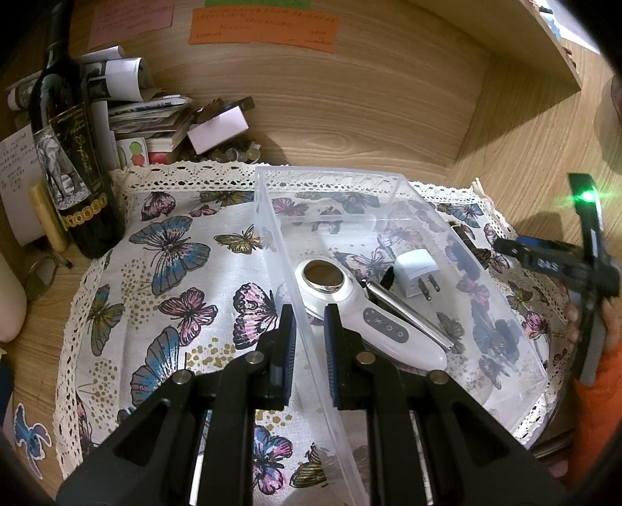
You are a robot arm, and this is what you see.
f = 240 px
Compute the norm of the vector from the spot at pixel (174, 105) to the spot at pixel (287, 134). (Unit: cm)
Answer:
Estimated: 19.0 cm.
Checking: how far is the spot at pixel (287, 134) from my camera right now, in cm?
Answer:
Looks like 34.3 cm.
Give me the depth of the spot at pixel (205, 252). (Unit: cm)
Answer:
Looks like 21.3 cm.
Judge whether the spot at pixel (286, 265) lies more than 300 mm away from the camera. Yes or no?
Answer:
no
